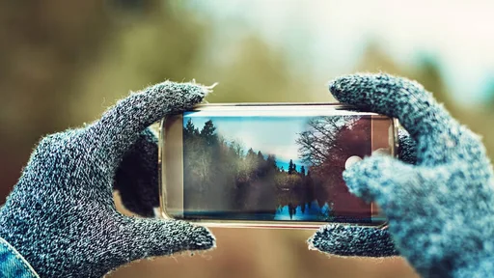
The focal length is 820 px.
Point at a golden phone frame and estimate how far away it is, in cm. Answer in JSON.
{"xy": [264, 109], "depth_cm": 51.6}
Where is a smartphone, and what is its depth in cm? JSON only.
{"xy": [269, 163], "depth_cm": 51.1}
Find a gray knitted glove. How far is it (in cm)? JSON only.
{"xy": [436, 204], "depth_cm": 43.7}
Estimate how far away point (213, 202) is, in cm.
51.6
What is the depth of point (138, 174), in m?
0.562
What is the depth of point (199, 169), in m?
0.516
